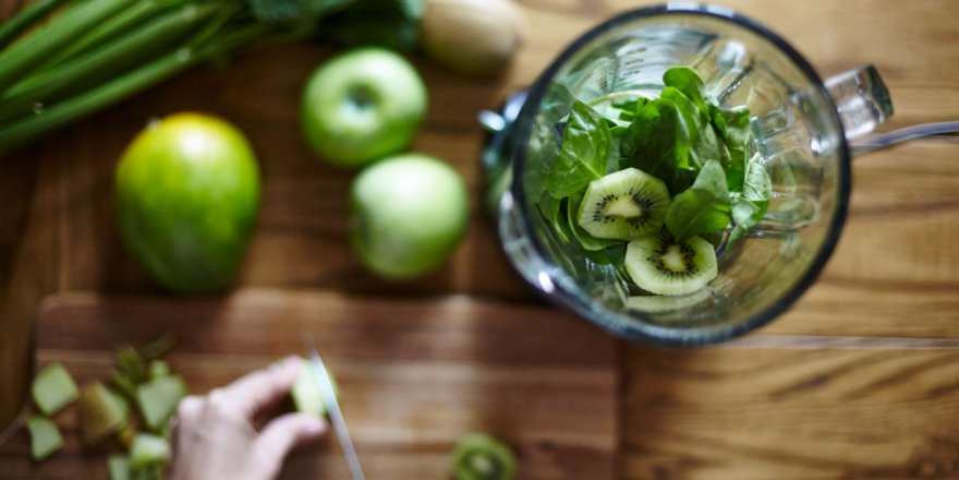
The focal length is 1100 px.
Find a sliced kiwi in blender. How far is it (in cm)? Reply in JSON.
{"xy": [623, 205], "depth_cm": 55.2}
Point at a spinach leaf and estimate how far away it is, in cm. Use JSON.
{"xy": [580, 153], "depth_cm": 56.1}
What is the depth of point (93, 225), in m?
0.812
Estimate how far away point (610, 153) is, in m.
0.569
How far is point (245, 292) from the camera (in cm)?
78.9
